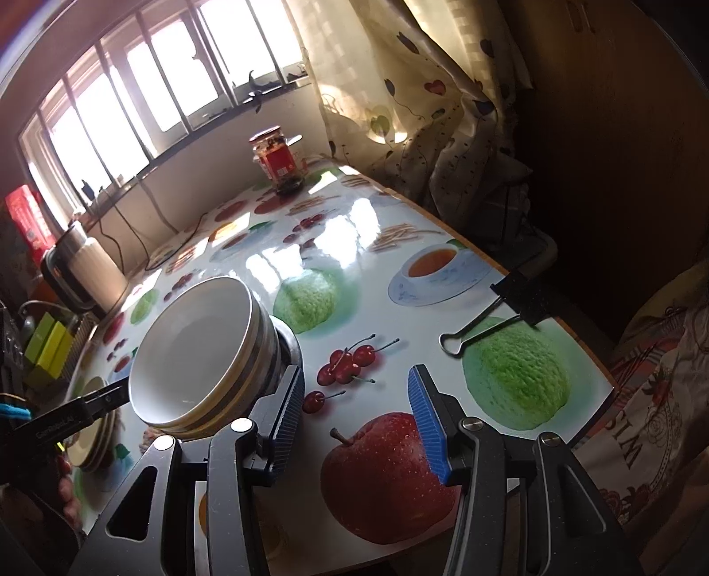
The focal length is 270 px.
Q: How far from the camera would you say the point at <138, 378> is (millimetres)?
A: 137 millimetres.
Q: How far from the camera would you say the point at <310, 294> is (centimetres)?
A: 27 centimetres.
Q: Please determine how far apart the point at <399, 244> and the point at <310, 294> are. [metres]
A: 0.10 metres.
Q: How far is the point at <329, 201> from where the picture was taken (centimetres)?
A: 40 centimetres.
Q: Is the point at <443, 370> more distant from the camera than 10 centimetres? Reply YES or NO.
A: YES.
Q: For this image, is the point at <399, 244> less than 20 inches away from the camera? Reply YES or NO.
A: YES.
